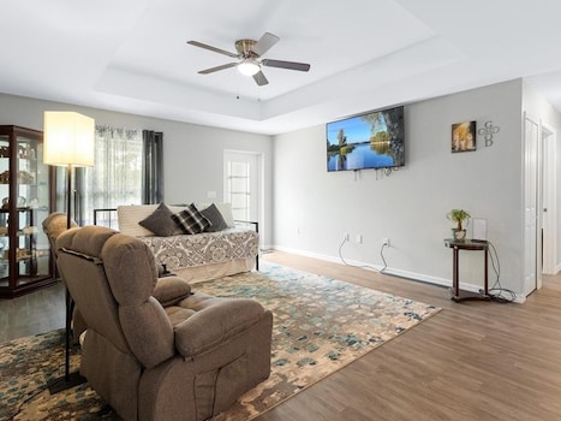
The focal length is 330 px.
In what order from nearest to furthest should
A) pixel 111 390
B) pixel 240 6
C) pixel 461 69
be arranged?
pixel 111 390, pixel 240 6, pixel 461 69

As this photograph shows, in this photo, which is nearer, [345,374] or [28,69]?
[345,374]

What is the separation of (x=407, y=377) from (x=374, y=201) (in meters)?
3.12

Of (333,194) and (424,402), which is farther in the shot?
(333,194)

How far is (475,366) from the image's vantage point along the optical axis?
2248 millimetres

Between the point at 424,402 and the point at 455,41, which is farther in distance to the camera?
the point at 455,41

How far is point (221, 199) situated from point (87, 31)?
3852mm

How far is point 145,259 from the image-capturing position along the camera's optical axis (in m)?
1.53

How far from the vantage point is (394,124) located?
14.7ft

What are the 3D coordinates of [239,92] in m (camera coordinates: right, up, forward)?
(-0.58, 1.76, 4.91)

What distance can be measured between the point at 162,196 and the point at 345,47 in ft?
11.9

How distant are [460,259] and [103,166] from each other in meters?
5.01

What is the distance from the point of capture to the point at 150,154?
534 cm

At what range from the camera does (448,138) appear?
401 cm

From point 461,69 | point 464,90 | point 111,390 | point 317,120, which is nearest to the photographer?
point 111,390

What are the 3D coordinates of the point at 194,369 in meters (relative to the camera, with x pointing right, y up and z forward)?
(-0.41, -0.77, 1.69)

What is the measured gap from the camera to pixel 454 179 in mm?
3960

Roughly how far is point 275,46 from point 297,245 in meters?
3.95

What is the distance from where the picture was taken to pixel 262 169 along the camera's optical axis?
6.86 metres

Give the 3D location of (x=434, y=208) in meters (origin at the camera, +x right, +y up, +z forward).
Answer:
(2.02, 0.03, 4.20)

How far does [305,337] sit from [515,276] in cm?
247

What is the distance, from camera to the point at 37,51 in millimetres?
3039

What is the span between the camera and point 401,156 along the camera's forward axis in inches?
174
